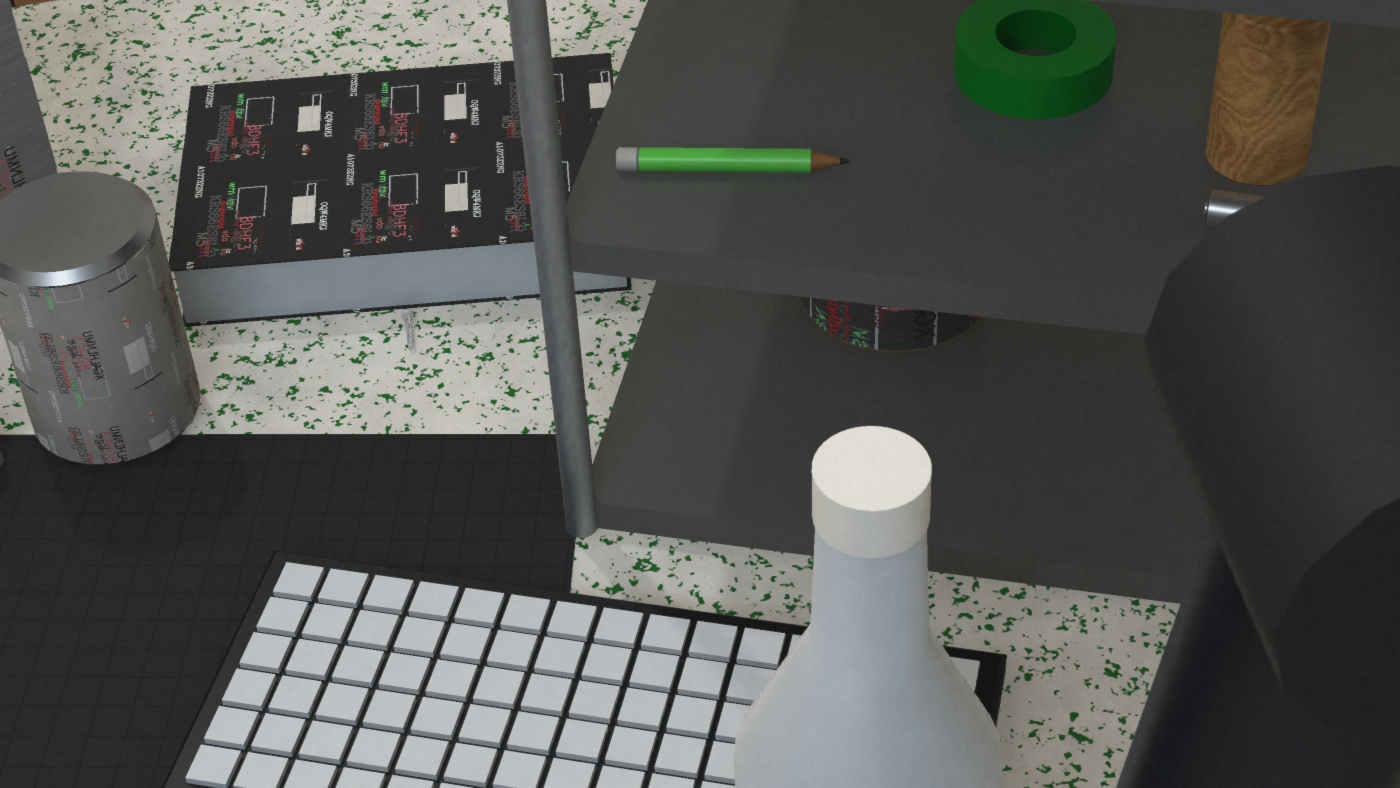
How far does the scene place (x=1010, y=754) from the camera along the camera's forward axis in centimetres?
91.0

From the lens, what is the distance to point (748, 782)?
0.67m

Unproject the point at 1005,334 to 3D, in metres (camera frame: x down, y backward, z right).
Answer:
(-0.026, -1.058, 0.135)

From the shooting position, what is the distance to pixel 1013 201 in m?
0.90

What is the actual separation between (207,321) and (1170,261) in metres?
0.46

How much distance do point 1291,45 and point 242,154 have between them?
0.52 metres

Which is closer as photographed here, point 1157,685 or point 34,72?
point 1157,685

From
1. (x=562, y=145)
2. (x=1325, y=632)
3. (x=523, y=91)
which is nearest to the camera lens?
(x=1325, y=632)

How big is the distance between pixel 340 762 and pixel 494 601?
93 millimetres

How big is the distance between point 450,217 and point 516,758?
0.31 m

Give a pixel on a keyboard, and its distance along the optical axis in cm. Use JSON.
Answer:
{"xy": [482, 686], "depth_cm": 92.1}

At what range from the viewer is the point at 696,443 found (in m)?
1.02

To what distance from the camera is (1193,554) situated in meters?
0.96

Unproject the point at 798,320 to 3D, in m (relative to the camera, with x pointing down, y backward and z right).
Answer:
(-0.033, -1.071, 0.044)

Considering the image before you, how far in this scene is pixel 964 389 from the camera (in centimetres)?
103.4

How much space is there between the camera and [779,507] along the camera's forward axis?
987 mm

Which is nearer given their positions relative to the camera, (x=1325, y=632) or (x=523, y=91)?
(x=1325, y=632)

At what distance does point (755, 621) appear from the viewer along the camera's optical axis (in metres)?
0.94
